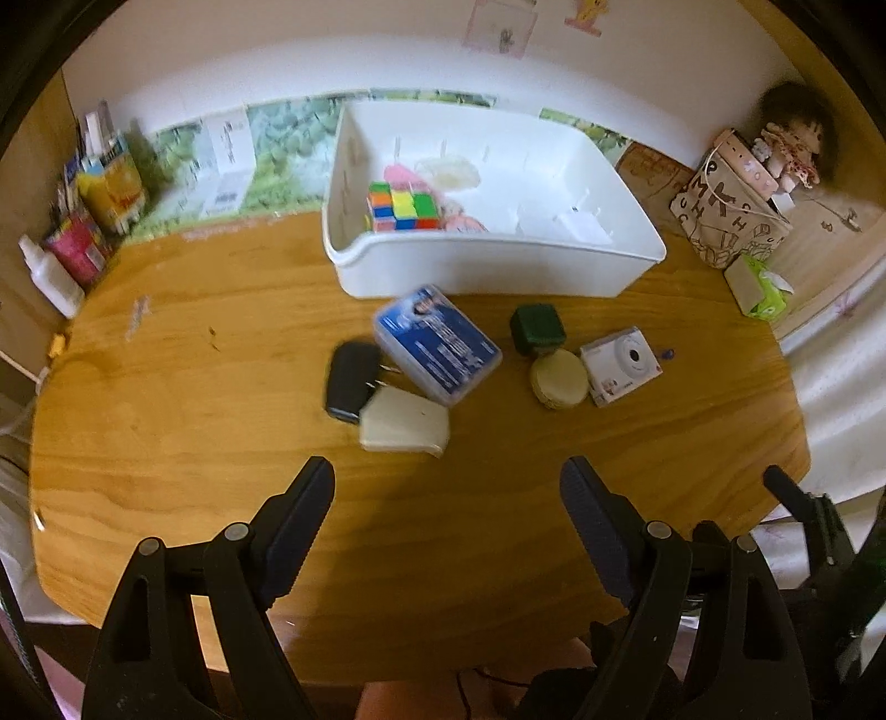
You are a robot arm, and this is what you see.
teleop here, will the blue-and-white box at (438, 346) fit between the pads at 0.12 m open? Yes
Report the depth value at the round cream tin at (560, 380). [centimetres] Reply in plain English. The round cream tin at (560, 380) lies at roughly 26.6 cm from the camera.
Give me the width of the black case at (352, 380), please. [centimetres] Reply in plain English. The black case at (352, 380) has a width of 3.5 cm.
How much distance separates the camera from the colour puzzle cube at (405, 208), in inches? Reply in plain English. Seen from the camera, the colour puzzle cube at (405, 208) lies at a depth of 10.3 in.
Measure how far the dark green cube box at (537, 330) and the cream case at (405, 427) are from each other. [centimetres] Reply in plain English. A string stretched from the dark green cube box at (537, 330) to the cream case at (405, 427) would measure 12.2 cm.
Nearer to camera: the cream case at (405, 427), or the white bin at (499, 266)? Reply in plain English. Comparing the cream case at (405, 427) with the white bin at (499, 266), the nearer to the camera is the cream case.
